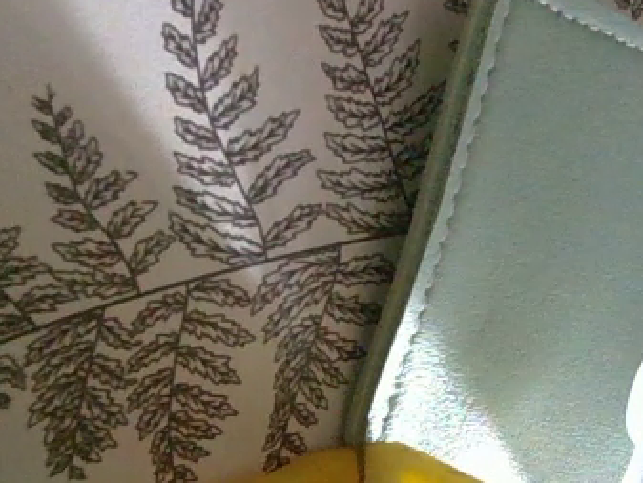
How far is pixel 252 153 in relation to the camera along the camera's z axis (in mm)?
79

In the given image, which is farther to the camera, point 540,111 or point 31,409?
point 540,111

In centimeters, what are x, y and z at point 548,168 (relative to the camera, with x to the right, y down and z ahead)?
(3.1, -1.0, 10.2)

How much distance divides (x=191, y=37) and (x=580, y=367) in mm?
78

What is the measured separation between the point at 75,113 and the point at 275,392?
39 mm

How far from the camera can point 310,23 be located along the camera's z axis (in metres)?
0.080

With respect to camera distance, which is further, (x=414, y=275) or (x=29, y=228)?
(x=414, y=275)

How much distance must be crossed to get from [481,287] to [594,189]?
25mm

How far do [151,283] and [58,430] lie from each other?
1.7 cm

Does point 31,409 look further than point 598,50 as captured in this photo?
No

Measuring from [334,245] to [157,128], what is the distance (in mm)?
26

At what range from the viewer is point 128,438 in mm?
78

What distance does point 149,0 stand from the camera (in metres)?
0.069

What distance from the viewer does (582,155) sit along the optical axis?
0.105 m

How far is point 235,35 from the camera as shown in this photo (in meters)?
0.075

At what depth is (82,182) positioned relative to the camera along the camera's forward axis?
70mm

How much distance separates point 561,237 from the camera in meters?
0.106

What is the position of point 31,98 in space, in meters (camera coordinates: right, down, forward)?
(-0.025, -0.013, 0.065)

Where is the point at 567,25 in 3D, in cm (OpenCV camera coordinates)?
(3.4, -2.9, 9.9)

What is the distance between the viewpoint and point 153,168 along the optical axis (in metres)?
0.073
